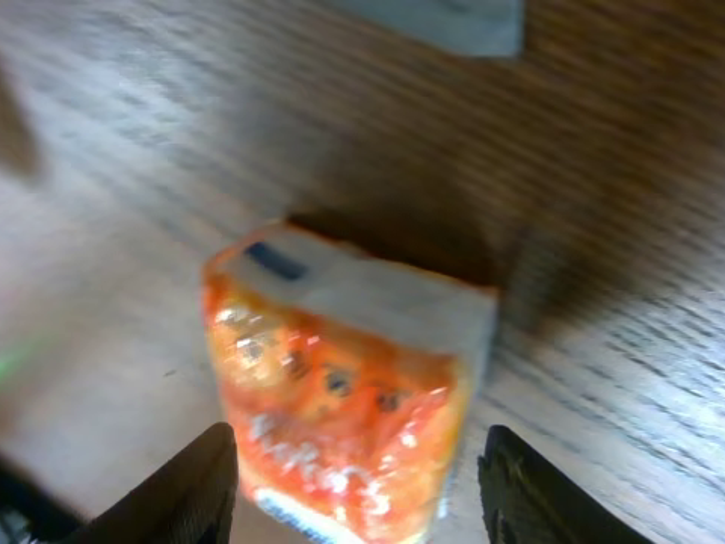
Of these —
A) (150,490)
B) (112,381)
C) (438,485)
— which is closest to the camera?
(150,490)

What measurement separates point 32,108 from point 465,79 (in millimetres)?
109

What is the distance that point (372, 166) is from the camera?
0.088 m

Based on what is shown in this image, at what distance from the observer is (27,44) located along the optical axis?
0.354 feet

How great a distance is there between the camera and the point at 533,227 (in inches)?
3.19

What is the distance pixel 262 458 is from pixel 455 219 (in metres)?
0.059

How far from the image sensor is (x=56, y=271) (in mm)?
160

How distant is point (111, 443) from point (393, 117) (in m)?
0.219

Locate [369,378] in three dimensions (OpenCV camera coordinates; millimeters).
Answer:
(1, 16, 75)

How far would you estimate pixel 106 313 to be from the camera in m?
0.161

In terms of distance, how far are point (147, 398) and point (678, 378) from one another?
0.559 ft

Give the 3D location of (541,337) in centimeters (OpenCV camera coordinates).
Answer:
(3.4, 1.2, 9.2)

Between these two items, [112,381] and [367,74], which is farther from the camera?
[112,381]

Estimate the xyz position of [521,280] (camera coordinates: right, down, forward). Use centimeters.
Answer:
(2.8, 0.1, 8.7)

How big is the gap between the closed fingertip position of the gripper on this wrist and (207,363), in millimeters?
72

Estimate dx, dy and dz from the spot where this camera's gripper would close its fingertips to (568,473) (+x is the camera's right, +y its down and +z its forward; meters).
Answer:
(0.047, 0.010, 0.014)

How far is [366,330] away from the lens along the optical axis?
3.03 inches

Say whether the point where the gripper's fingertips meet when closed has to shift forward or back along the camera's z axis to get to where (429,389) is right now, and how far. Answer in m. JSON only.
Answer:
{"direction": "back", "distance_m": 0.022}

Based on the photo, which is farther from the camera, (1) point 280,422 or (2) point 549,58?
(1) point 280,422

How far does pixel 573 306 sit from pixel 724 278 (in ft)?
0.072

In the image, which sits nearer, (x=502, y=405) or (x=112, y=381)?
(x=502, y=405)

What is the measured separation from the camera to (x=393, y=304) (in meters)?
0.082

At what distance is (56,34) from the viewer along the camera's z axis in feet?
0.336

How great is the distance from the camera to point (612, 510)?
0.356 ft

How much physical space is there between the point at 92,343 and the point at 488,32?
17.0cm

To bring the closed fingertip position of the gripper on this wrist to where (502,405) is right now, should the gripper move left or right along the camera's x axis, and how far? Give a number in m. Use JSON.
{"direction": "right", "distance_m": 0.031}

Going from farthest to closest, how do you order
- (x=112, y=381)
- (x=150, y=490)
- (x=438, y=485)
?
(x=112, y=381), (x=438, y=485), (x=150, y=490)
